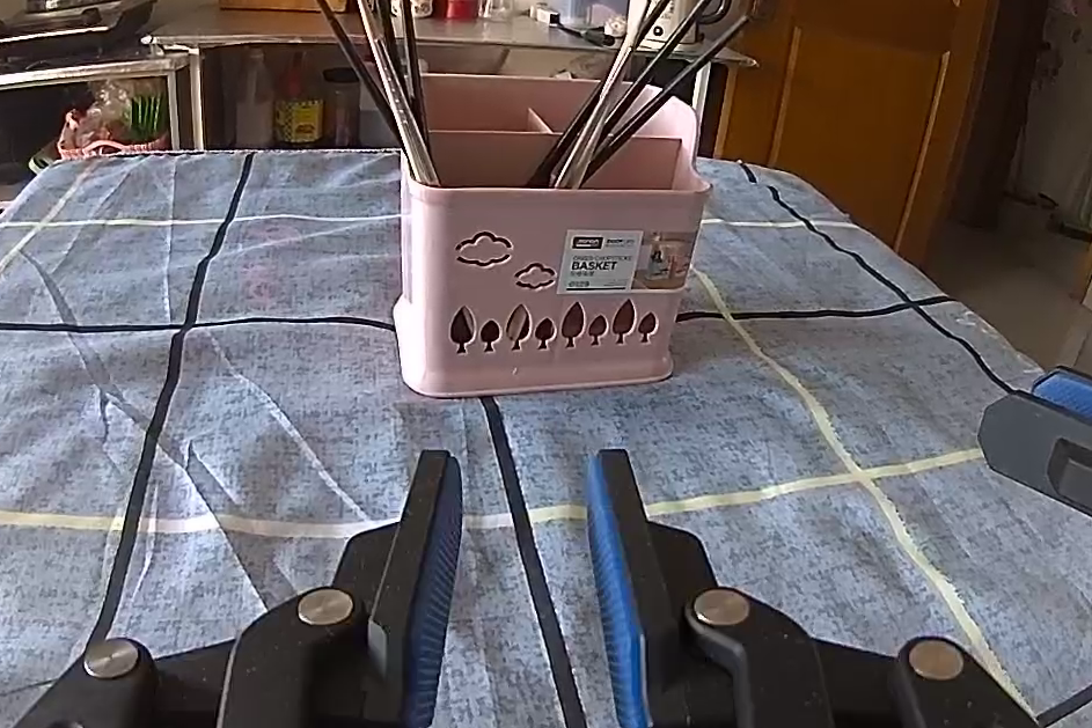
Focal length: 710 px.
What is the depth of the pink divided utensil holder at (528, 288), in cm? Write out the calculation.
Real size ≈ 14.4 cm
Edge pixels: (402, 231), (692, 249)
Size in the image = √((692 − 402)² + (249 − 231)²) = 291 px
Depth = focal length × real size ÷ size in the image = 710 × 14.4 ÷ 291 = 35.1 cm
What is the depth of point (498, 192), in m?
0.313
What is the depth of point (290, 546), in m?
0.255
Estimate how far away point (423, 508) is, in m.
0.105
